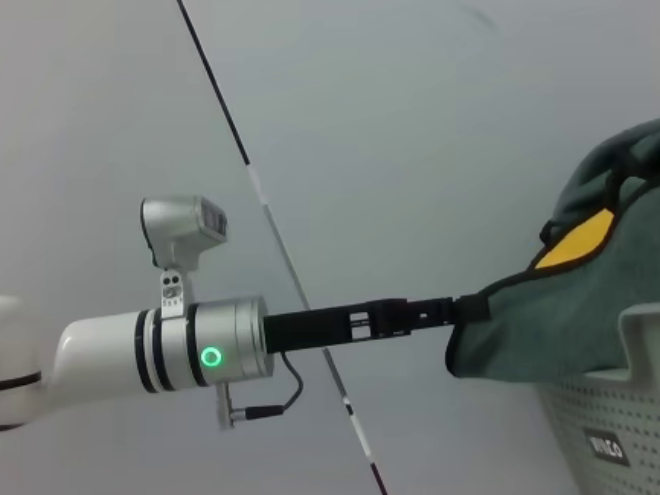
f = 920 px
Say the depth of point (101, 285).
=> Approx. 71.9 centimetres
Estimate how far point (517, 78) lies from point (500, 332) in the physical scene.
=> Approx. 26.1 centimetres
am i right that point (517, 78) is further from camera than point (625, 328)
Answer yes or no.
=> Yes
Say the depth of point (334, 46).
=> Approx. 73.2 centimetres
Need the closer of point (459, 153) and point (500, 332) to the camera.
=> Point (500, 332)
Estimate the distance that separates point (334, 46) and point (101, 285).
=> Approx. 26.1 centimetres
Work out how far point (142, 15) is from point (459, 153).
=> Approx. 27.1 centimetres
